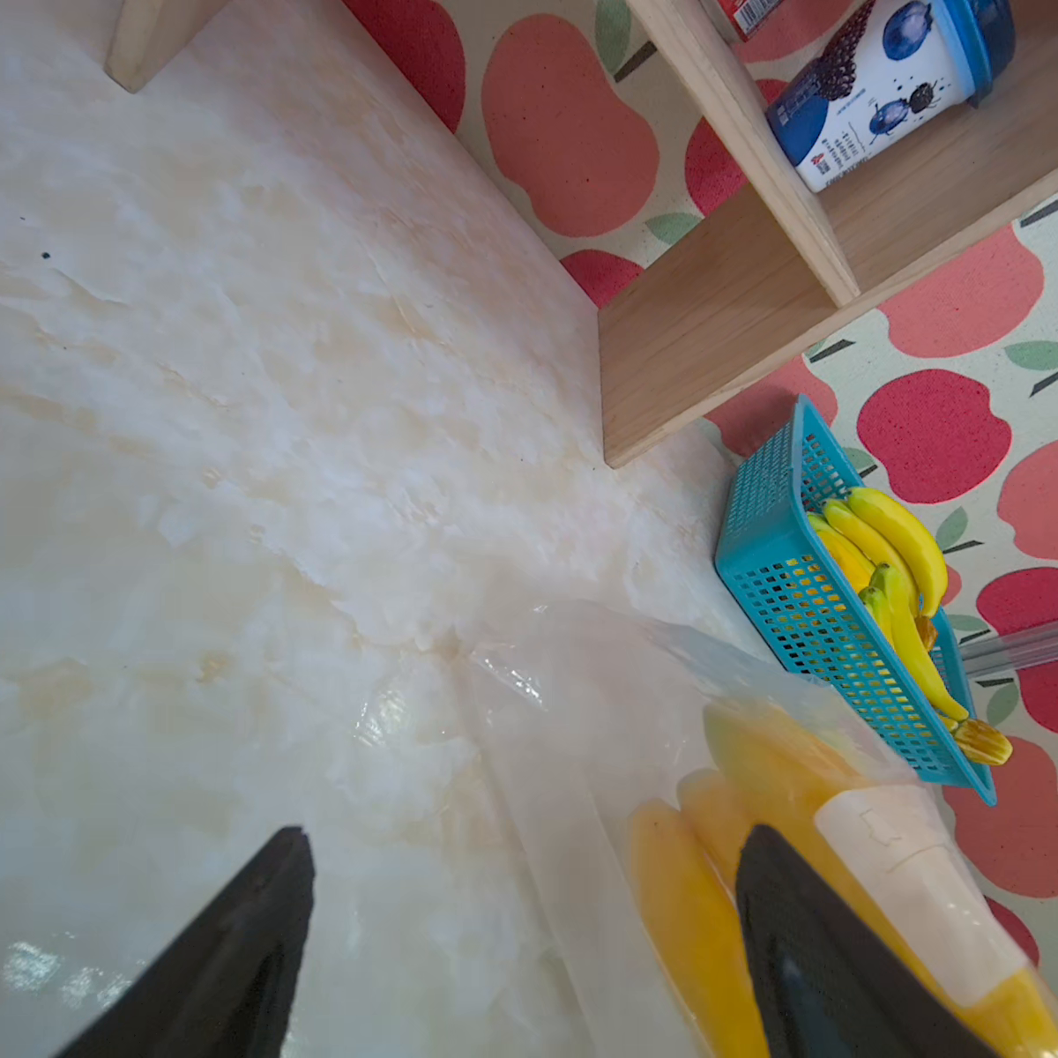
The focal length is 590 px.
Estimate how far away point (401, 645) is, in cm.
28.6
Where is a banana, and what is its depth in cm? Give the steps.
Pixel: (873, 504)
Edge pixels: (866, 486), (942, 596)
Size in the image = sqrt((942 - 866)^2 + (596 - 486)^2) = 134 px
Actual size ≈ 14.2 cm
Distance = focal length * actual size / size in the image = 590 * 14.2 / 134 = 62.5 cm
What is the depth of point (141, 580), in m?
0.219
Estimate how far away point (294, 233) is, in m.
0.349
